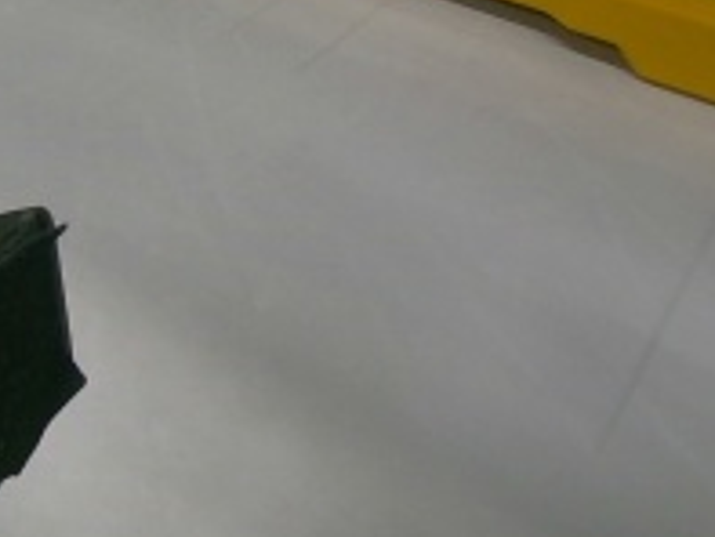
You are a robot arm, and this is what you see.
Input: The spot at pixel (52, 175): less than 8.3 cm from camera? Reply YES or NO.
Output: NO
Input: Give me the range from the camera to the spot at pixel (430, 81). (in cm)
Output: ~22.1 cm
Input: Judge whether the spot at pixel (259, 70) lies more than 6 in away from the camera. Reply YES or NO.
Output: YES
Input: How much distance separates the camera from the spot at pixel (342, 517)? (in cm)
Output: ~14.1 cm
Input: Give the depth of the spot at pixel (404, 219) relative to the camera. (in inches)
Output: ~7.3 in
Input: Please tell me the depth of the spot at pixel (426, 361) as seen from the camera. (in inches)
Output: ~6.3 in
